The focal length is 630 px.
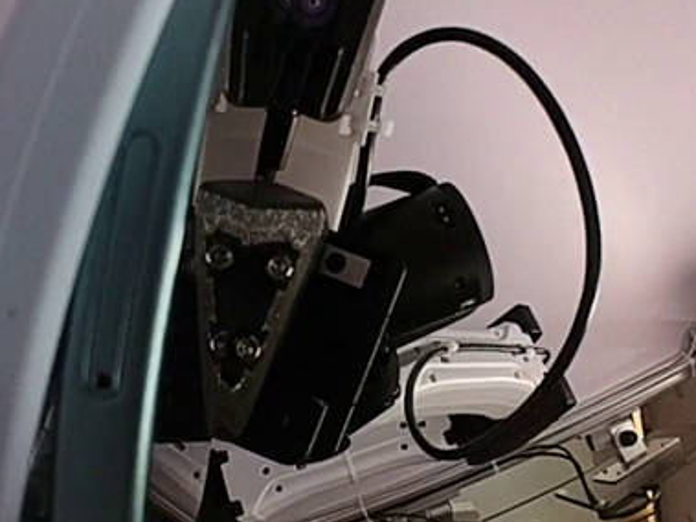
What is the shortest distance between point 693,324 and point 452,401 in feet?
1.872

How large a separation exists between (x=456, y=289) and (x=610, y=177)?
53.6cm

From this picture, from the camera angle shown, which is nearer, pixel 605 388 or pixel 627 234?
pixel 627 234

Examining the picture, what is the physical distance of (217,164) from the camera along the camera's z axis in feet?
0.583

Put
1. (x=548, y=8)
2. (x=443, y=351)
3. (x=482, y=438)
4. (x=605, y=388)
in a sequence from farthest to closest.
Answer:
(x=605, y=388)
(x=548, y=8)
(x=482, y=438)
(x=443, y=351)

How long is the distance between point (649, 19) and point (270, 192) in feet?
2.191

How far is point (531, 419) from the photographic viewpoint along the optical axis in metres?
0.453

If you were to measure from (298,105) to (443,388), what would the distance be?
24.9cm

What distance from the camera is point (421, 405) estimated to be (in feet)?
1.217

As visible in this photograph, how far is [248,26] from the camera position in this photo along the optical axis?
171mm

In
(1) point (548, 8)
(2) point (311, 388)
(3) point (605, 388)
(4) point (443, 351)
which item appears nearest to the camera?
(2) point (311, 388)

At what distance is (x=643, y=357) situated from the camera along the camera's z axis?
0.785 metres

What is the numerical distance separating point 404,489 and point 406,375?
497 millimetres

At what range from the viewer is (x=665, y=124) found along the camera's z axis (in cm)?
68.6

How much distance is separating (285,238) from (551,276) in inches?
24.92

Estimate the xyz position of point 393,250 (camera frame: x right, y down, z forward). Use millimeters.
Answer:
(18, -4, 245)

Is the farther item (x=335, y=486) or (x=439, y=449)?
(x=335, y=486)

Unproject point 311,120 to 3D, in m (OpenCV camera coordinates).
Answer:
(-0.011, -0.042, 0.182)

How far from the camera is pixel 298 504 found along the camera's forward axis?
0.798 meters

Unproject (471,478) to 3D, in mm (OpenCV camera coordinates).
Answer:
(164, 292, 793)

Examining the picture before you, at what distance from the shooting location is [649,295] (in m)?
0.756

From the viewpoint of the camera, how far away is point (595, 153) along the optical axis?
0.686m

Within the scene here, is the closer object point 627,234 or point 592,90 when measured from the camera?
point 592,90
